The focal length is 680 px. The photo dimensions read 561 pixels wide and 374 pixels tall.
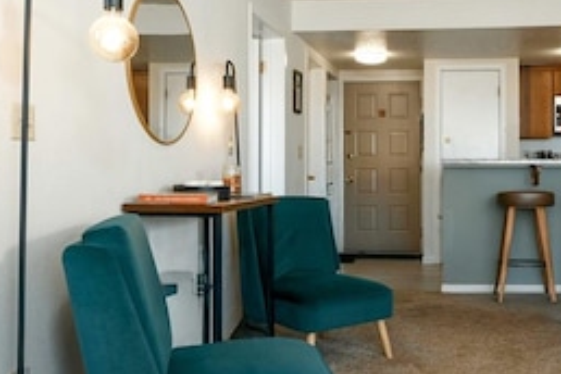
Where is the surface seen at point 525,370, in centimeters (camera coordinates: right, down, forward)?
(118, 88, 315)

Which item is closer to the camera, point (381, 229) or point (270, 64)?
point (270, 64)

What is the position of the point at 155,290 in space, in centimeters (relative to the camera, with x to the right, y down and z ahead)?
(-39, 33, 220)

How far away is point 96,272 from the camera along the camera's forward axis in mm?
1798

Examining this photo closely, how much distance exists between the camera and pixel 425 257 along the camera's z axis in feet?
23.0

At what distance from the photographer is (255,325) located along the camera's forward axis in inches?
137

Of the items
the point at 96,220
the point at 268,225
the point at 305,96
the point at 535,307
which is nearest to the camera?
the point at 96,220

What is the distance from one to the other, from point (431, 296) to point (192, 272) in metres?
2.46

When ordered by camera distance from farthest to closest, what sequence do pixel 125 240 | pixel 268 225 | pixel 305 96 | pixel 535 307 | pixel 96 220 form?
pixel 305 96 → pixel 535 307 → pixel 268 225 → pixel 96 220 → pixel 125 240

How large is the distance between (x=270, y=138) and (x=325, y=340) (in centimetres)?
161

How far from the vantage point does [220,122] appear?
382 centimetres

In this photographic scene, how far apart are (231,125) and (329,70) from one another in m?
3.33

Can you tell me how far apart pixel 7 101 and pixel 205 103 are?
5.35ft

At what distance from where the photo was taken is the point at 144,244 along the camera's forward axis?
227 centimetres

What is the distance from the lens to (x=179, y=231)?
3171 mm

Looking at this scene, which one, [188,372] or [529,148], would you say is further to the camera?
[529,148]

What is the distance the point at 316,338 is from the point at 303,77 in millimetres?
2739

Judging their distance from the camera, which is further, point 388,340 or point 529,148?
point 529,148

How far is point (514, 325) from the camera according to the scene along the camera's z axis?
13.4 ft

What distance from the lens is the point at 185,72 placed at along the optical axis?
10.7 feet

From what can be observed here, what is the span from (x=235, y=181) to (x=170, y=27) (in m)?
0.82

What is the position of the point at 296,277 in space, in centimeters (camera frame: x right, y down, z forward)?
(10, 48, 360)

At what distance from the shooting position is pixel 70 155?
7.53ft
